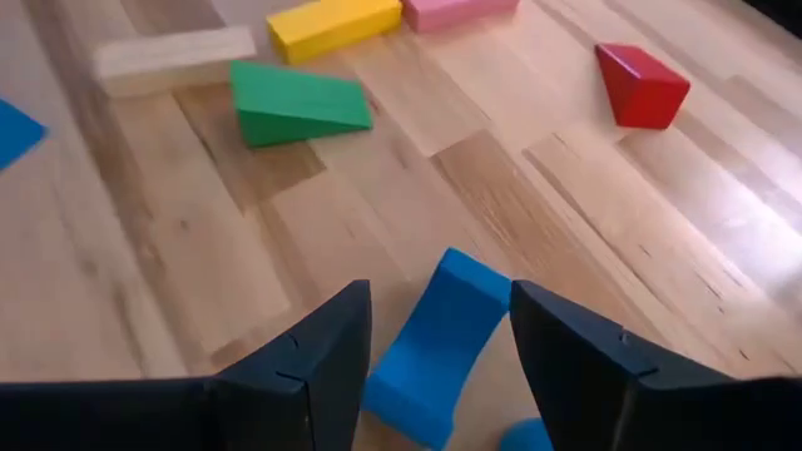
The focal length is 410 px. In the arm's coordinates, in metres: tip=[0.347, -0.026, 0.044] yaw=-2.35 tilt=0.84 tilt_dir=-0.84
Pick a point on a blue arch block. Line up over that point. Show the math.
Blue arch block: pixel (436, 341)
Spot straight below the gripper: (430, 334)
Gap right in the image ≈ 0.003 m
Gap up in the image ≈ -0.003 m
Image right, in the arm's axes = (cos(yaw), sin(yaw)) = (cos(-2.35), sin(-2.35)) = (-0.703, -0.711)
Image up, in the arm's axes = (-sin(yaw), cos(yaw)) = (0.711, -0.703)
Move = gap right × image right + gap up × image up = 0.003 × (-0.703, -0.711) + (-0.003) × (0.711, -0.703) = (-0.004, 0.000) m
Goal = tip + move = (0.347, -0.026) + (-0.004, 0.000) = (0.343, -0.026) m
Length of the move = √((-0.004)² + 0.000²) = 0.004 m
Already lined up (within 0.02 m)? 0.004 < 0.02, so yes
